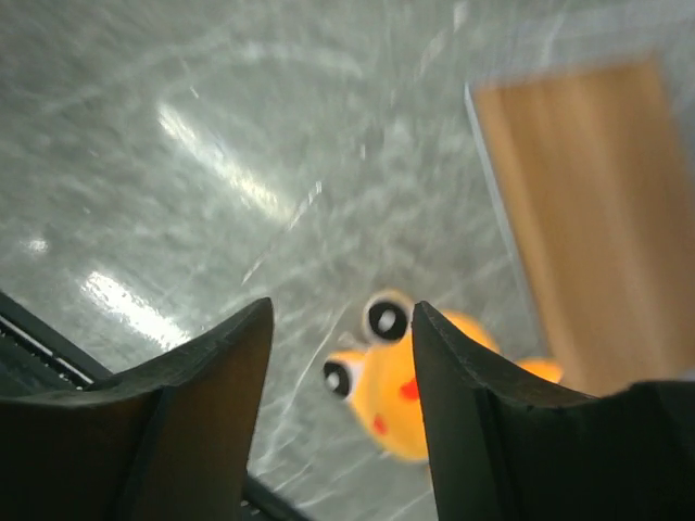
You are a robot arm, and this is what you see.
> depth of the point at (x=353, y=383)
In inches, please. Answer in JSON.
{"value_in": 11.8}
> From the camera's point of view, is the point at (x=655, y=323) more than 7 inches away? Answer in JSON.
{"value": true}
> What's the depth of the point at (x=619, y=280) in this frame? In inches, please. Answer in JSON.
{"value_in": 14.5}
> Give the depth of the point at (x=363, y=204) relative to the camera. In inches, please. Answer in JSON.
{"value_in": 13.9}
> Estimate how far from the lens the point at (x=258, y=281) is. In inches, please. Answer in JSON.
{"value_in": 13.2}
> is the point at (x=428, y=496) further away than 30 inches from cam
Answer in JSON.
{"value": false}
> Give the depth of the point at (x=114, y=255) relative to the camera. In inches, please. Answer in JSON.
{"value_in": 12.6}
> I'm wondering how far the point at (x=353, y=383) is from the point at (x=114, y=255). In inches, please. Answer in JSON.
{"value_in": 8.0}
